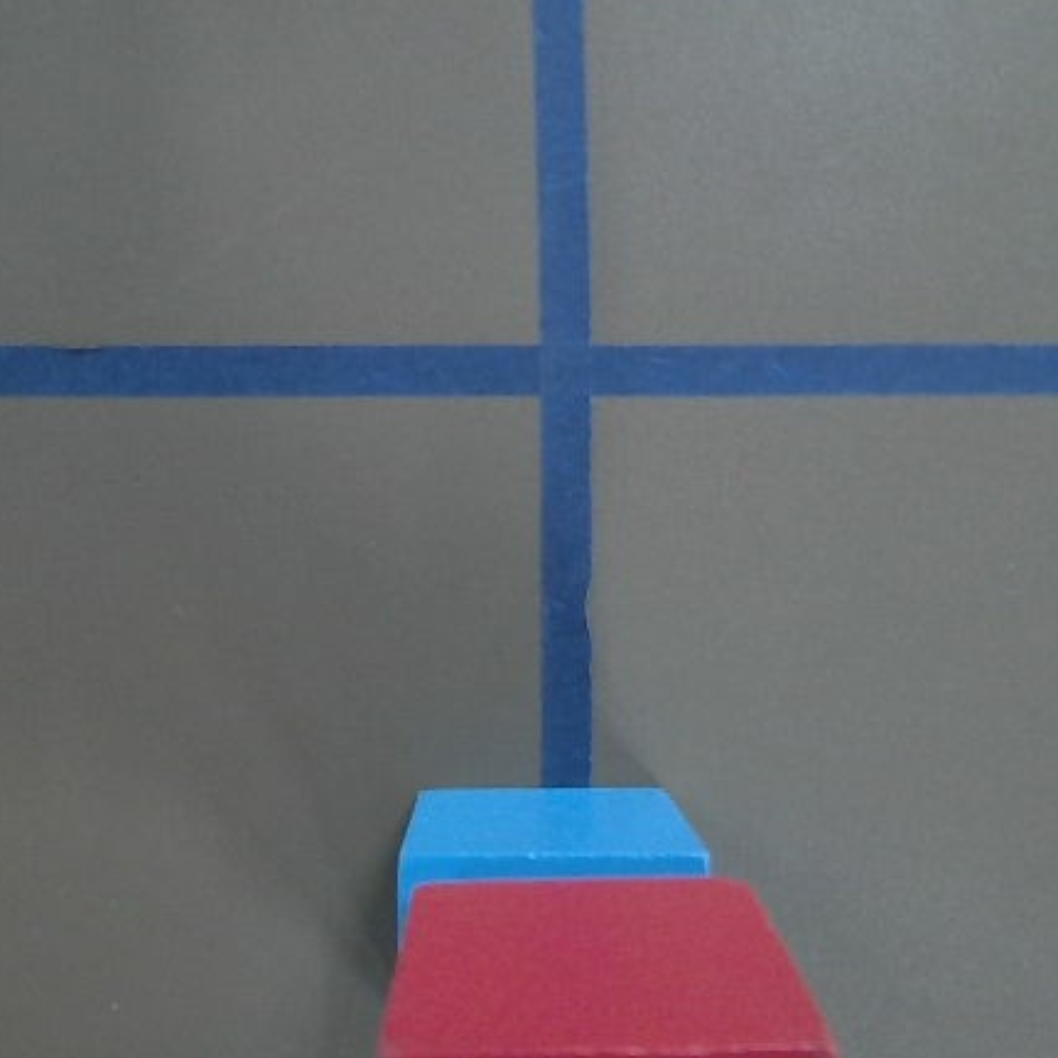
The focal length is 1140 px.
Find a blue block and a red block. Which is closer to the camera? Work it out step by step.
Blue block: pixel (656, 845), depth ≈ 18.1 cm
Red block: pixel (553, 1005), depth ≈ 13.2 cm
Compare the depths: 13.2 < 18.1
Closer to the camera: red block
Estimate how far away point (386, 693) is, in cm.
22.4
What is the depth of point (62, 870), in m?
0.223
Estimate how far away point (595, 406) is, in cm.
22.5
